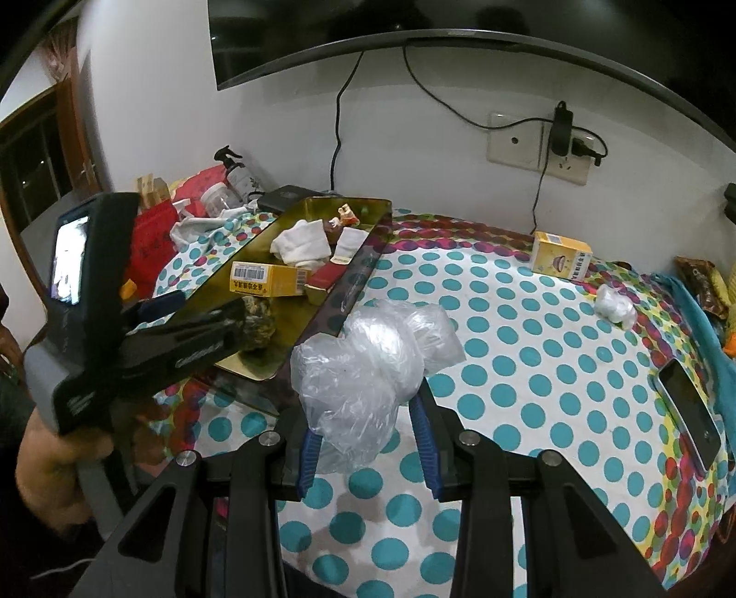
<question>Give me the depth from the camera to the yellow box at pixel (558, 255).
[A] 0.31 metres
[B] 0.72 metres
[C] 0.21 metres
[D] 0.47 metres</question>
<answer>A</answer>
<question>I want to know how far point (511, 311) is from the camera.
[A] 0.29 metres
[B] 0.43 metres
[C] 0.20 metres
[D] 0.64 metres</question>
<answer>A</answer>
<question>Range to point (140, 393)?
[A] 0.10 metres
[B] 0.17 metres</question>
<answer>A</answer>
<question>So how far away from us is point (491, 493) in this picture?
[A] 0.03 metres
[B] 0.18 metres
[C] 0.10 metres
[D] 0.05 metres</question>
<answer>D</answer>
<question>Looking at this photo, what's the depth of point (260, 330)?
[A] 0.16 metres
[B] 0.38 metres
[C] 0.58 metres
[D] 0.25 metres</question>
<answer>D</answer>
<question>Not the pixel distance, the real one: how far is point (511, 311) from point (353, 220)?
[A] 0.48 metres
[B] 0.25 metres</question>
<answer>B</answer>
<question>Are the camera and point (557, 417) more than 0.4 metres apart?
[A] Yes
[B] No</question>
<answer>B</answer>
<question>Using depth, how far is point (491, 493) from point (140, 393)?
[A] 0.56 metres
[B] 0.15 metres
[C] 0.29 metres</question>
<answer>B</answer>
